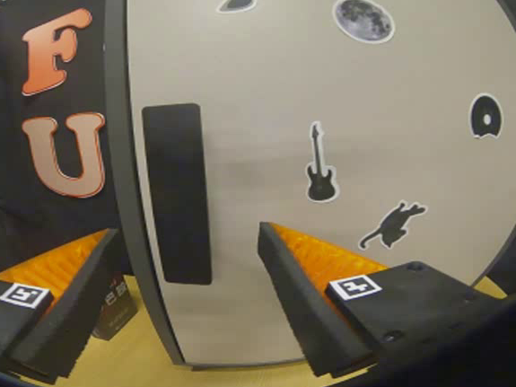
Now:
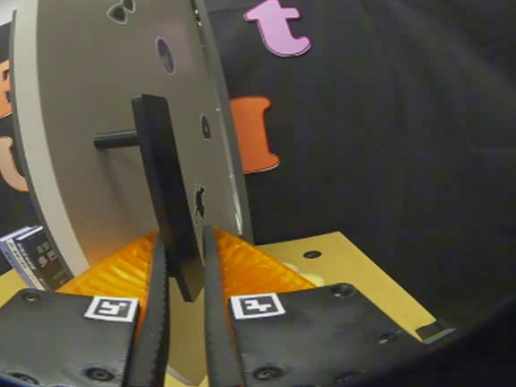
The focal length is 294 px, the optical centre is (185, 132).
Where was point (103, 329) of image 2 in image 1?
on the gripper
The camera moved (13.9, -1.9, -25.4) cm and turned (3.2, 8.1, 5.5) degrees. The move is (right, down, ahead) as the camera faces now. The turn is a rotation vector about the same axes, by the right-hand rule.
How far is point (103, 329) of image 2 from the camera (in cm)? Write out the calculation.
In image 1: it moves with the camera, so can't triangulate
Depth ≈ 5.6 cm
